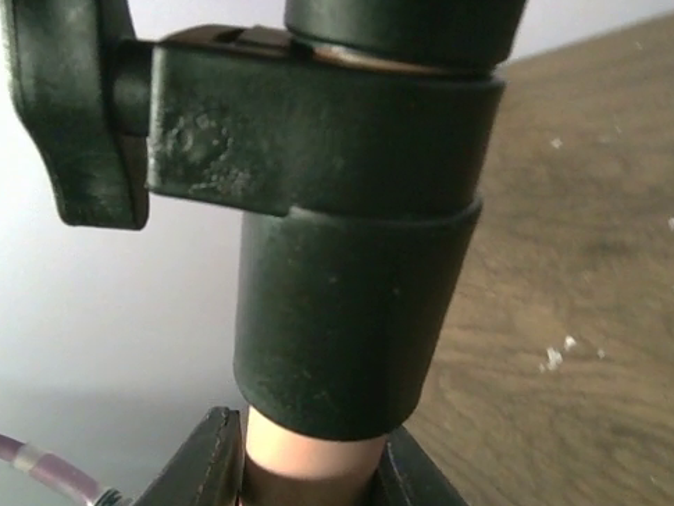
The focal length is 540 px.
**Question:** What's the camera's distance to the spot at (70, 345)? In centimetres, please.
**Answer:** approx. 63.4 cm

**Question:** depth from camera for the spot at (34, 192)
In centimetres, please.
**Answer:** approx. 59.7 cm

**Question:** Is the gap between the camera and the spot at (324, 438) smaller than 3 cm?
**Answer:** no

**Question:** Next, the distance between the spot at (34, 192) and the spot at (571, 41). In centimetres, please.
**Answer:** approx. 65.1 cm

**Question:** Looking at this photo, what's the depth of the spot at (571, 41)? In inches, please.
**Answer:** approx. 25.6 in

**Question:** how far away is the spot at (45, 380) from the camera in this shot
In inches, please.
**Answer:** approx. 24.6 in

